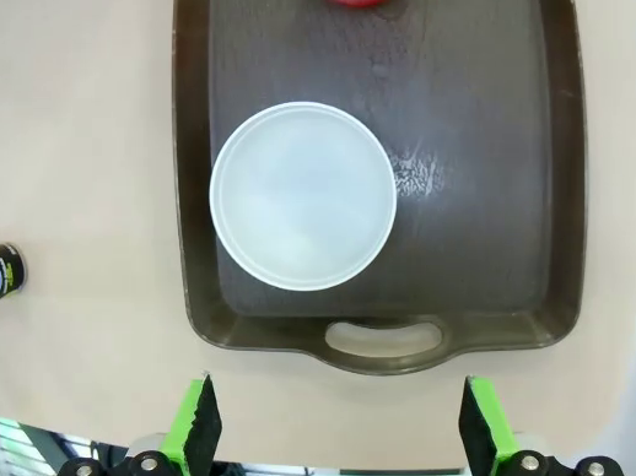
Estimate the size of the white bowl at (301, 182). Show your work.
Physical size ≈ 11.4 cm
Edge pixels: (303, 102), (303, 290)
Apparent size = 290 - 102 = 188 px
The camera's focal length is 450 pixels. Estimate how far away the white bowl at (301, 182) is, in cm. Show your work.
Depth = focal length × physical size / apparent size = 450 × 11.4 / 188 = 27.3 cm
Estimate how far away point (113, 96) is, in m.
0.316
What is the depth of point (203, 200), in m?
0.316
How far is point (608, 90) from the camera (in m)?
0.278
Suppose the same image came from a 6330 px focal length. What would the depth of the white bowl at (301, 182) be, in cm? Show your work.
Depth = focal length × physical size / apparent size = 6330 × 11.4 / 188 = 383.8 cm
